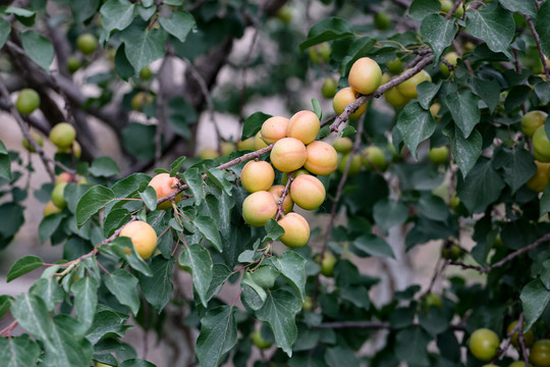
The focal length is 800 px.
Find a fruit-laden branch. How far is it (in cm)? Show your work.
Pixel: (380, 92)
Edge pixels: (330, 125), (433, 56)
Size in pixels = √((433 - 330)² + (125 - 56)²) = 124 px
True size ≈ 14.5 cm
Distance from the camera = focal length · true size / size in pixels = 800 · 14.5 / 124 = 93.5 cm
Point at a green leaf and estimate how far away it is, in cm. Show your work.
Pixel: (281, 317)
Edge pixels: (277, 290), (288, 356)
Size in pixels = √((288 - 277)² + (356 - 290)²) = 67 px
True size ≈ 7.2 cm
Distance from the camera = focal length · true size / size in pixels = 800 · 7.2 / 67 = 86.0 cm
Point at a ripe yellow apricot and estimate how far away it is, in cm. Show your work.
Pixel: (141, 238)
Edge pixels: (129, 222), (152, 254)
Size in pixels = √((152 - 129)² + (254 - 222)²) = 39 px
True size ≈ 3.9 cm
Distance from the camera = focal length · true size / size in pixels = 800 · 3.9 / 39 = 80.0 cm
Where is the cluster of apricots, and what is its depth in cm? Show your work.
Pixel: (288, 161)
Edge pixels: (280, 240), (303, 111)
Size in pixels = √((303 - 280)² + (240 - 111)²) = 131 px
True size ≈ 14.3 cm
Distance from the camera = focal length · true size / size in pixels = 800 · 14.3 / 131 = 87.3 cm
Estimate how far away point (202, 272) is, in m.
0.82
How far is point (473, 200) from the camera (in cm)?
111.3
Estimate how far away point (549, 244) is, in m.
1.13
